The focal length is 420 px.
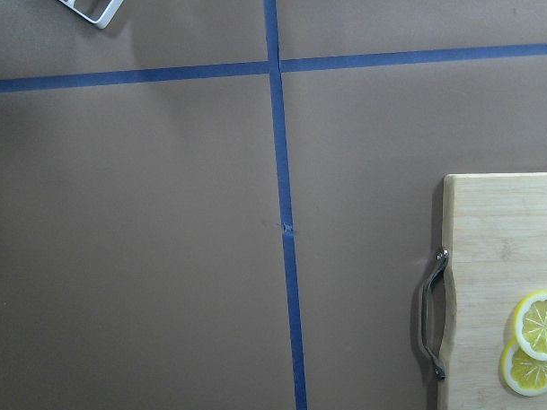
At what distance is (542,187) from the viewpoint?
353 mm

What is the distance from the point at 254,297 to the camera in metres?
0.357

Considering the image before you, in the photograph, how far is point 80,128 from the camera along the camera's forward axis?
0.333m

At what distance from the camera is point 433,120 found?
0.353 meters

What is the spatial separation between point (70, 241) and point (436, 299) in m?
0.315

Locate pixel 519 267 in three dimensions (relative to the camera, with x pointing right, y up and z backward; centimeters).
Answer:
(21.0, -5.4, -35.8)

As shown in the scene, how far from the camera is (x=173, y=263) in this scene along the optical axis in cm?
34.9

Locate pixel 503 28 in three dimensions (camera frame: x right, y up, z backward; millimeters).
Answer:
(193, 149, -350)

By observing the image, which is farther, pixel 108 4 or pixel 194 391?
pixel 194 391

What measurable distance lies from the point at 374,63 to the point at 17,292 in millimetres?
350

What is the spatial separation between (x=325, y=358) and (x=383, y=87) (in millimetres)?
238

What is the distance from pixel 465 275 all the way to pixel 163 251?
256 mm

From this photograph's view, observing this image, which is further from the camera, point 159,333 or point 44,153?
point 159,333

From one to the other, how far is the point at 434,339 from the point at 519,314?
7.3cm

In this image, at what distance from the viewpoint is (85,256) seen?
343 millimetres

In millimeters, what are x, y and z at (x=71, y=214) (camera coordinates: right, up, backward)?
(-164, -8, -339)

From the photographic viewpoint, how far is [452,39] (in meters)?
0.348

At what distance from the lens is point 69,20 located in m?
0.324

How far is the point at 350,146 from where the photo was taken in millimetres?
350

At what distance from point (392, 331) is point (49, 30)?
37.7cm
